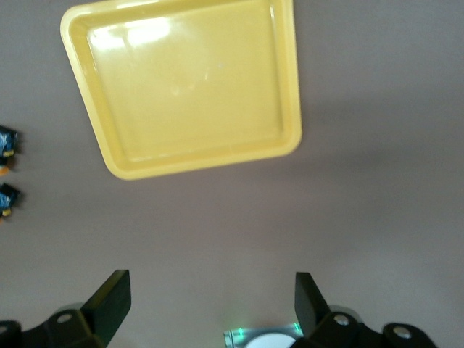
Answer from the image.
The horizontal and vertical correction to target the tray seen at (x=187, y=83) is 6 cm to the left and 17 cm up.
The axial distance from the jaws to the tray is 31 cm.
